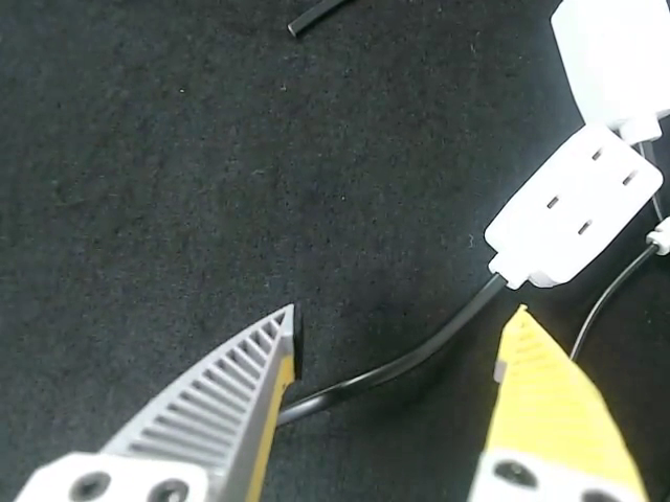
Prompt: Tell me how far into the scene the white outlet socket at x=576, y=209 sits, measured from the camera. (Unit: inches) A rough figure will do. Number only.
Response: 6

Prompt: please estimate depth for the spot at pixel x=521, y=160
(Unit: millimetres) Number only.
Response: 172

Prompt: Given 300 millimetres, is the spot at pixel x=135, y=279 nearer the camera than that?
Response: Yes

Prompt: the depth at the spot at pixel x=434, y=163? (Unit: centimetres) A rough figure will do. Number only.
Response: 17

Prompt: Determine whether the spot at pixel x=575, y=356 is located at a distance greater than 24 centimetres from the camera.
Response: No

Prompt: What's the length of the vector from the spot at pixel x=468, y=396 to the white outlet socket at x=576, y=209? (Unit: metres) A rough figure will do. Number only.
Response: 0.07

